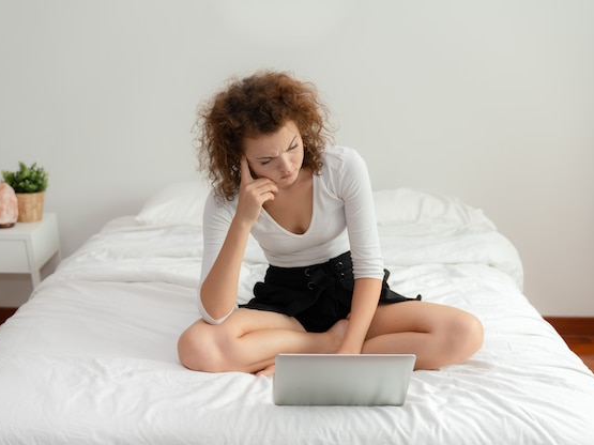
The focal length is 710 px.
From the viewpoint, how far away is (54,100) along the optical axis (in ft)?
9.63

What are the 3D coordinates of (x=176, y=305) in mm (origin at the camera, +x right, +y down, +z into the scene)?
(-339, 233, 1999)

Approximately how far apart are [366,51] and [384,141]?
377 millimetres

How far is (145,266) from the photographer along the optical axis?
2.21 meters

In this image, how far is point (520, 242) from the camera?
3.07 metres

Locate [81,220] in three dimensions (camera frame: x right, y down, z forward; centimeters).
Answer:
(-92, -1, 307)

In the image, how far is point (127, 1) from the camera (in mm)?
2854

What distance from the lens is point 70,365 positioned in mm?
1580

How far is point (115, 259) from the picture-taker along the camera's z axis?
2.32 metres

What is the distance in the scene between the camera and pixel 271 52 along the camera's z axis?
9.56ft

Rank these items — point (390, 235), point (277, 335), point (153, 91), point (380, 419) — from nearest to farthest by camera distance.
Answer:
point (380, 419), point (277, 335), point (390, 235), point (153, 91)

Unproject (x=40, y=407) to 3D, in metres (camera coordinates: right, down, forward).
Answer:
(-0.50, 0.36, 1.40)

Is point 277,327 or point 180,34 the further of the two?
point 180,34

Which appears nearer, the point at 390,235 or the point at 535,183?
the point at 390,235

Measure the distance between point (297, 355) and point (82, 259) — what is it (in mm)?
1235

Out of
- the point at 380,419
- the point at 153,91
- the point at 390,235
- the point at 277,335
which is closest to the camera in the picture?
the point at 380,419

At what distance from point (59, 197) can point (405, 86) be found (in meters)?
1.53

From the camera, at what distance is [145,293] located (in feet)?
6.76

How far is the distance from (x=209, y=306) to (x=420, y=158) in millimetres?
1591

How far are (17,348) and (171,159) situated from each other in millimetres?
1459

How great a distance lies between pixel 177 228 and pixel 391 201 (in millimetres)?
814

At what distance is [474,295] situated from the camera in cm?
204

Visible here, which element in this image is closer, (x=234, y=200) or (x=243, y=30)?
(x=234, y=200)
